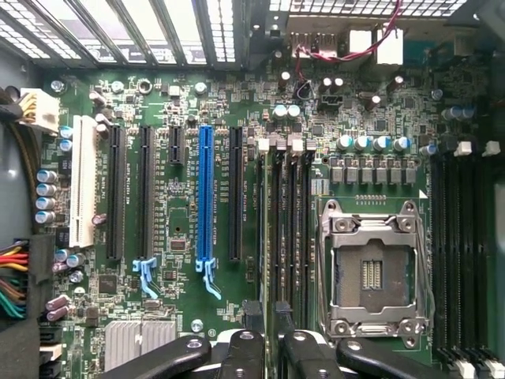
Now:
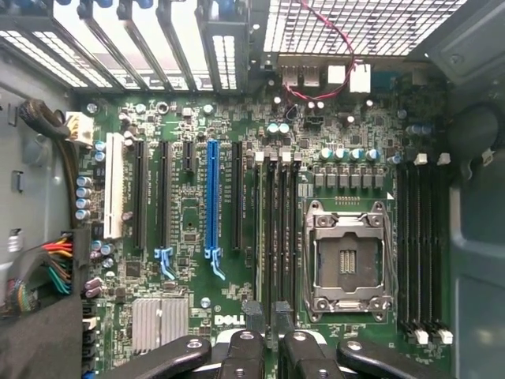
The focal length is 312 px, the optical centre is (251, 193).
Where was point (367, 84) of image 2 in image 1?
[398, 53]
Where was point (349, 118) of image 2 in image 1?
[375, 99]
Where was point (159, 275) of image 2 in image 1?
[140, 291]
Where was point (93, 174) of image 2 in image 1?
[58, 168]
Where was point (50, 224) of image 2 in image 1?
[2, 229]
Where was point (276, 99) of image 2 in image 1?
[284, 75]
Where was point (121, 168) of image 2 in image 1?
[92, 160]
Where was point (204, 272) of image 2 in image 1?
[195, 288]
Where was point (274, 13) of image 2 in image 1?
out of view
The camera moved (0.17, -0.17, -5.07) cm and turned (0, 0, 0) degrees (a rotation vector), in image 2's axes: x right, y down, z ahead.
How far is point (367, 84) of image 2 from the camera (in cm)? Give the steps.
Same point in image 1: (398, 53)
Lens distortion: small
With the camera's turn undone = (398, 53) rotated by (0, 0, 0) degrees = (398, 53)
Disparity in x = 398 - 367 = 31 px
Pixels from centre = 398 - 251 = 147 px
Depth = (focal length * move right - pixels from centre * move ahead) / disparity = (312 * 0.17 - 147 * (-5.07)) / 31 = (53.04 - (-745.29)) / 31 = 798.33 / 31 = 25.8 cm
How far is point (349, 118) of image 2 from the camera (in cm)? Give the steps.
Same point in image 1: (375, 99)
Lens distortion: small
With the camera's turn undone = (375, 99) rotated by (0, 0, 0) degrees = (375, 99)
Disparity in x = 375 - 349 = 26 px
Pixels from centre = 375 - 251 = 124 px
Depth = (focal length * move right - pixels from centre * move ahead) / disparity = (312 * 0.17 - 124 * (-5.07)) / 26 = (53.04 - (-628.68)) / 26 = 681.72 / 26 = 26.2 cm
